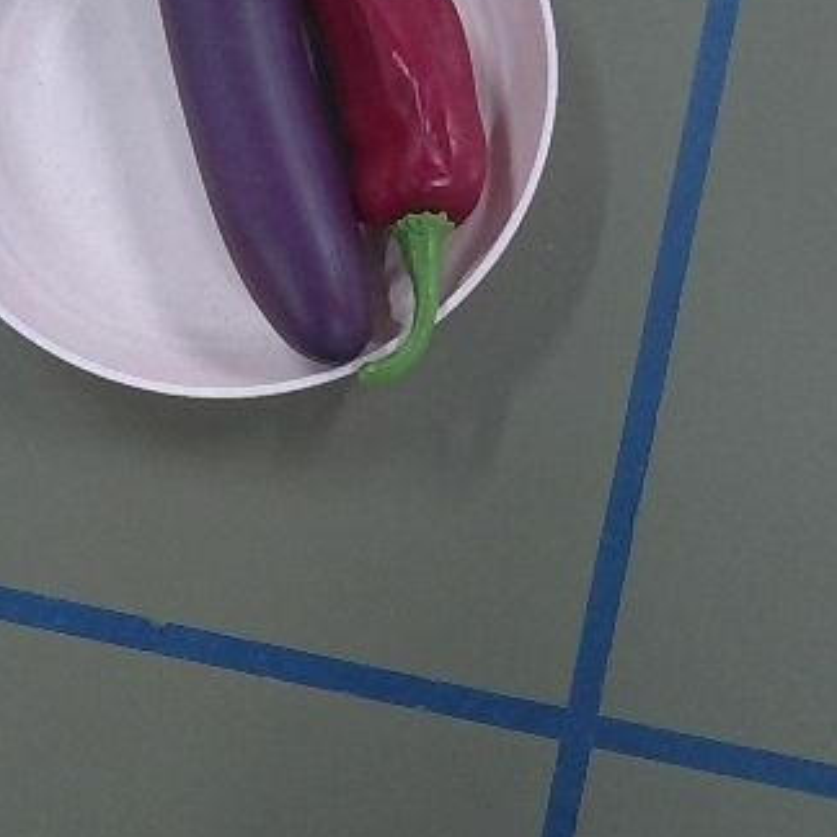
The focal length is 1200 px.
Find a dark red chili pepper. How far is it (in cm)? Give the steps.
Location: (386, 19)
Edge pixels: (338, 96), (472, 72)
Apparent span = √((472 - 338)² + (96 - 72)²) = 136 px
Actual span ≈ 4.0 cm
Depth = focal length × actual span / apparent span = 1200 × 4.0 / 136 = 35.3 cm
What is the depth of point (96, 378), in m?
0.376
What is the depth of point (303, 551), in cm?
37.3
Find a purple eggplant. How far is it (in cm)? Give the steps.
Location: (254, 104)
Edge pixels: (179, 82), (307, 51)
Apparent span = √((307 - 179)² + (82 - 51)²) = 132 px
Actual span ≈ 3.7 cm
Depth = focal length × actual span / apparent span = 1200 × 3.7 / 132 = 33.6 cm
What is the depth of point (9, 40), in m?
0.376
